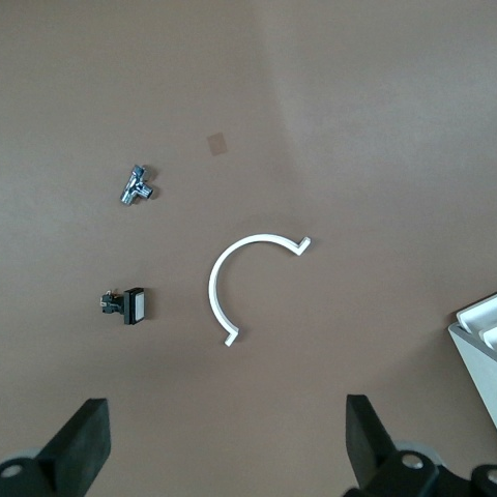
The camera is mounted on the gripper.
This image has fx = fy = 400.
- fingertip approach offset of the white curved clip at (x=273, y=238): 42.9 centimeters.
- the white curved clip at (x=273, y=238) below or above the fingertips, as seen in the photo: Above.
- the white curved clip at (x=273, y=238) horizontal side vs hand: Right.
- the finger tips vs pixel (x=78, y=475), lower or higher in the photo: Higher.
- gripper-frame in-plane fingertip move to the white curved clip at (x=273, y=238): Right by 3.7 centimeters; up by 4.6 centimeters.
